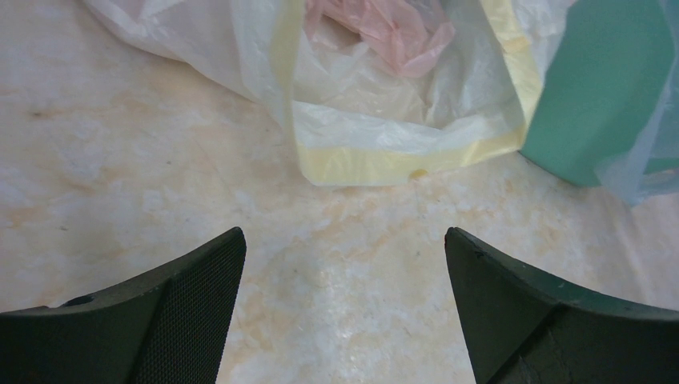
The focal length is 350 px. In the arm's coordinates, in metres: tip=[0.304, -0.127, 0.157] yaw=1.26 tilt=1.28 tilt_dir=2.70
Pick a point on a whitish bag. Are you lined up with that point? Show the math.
Whitish bag: at (380, 127)
Spot straight below the gripper: (273, 278)
Error right in the image ≈ 0.056 m
Error up in the image ≈ 0.105 m
Image right, in the arm's axes = (cos(yaw), sin(yaw)) = (cos(1.26), sin(1.26)) = (0.306, 0.952)
Image up, in the arm's axes = (-sin(yaw), cos(yaw)) = (-0.952, 0.306)
Move = error right · image right + error up · image up = 0.056 · (0.306, 0.952) + 0.105 · (-0.952, 0.306) = (-0.083, 0.085) m
Goal = tip + move = (0.304, -0.127) + (-0.083, 0.085) = (0.221, -0.042) m
Distance to move = √((-0.083)² + 0.085²) = 0.119 m
Lined up (within 0.02 m)? 0.119 ≥ 0.02, so no
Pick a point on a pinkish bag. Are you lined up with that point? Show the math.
Pinkish bag: at (403, 27)
Spot straight below the gripper: (273, 278)
Error right in the image ≈ 0.097 m
Error up in the image ≈ 0.242 m
Image right, in the arm's axes = (cos(yaw), sin(yaw)) = (cos(1.26), sin(1.26)) = (0.306, 0.952)
Image up, in the arm's axes = (-sin(yaw), cos(yaw)) = (-0.952, 0.306)
Move = error right · image right + error up · image up = 0.097 · (0.306, 0.952) + 0.242 · (-0.952, 0.306) = (-0.201, 0.166) m
Goal = tip + move = (0.304, -0.127) + (-0.201, 0.166) = (0.103, 0.039) m
Distance to move = √((-0.201)² + 0.166²) = 0.261 m
Lined up (within 0.02 m)? 0.261 ≥ 0.02, so no
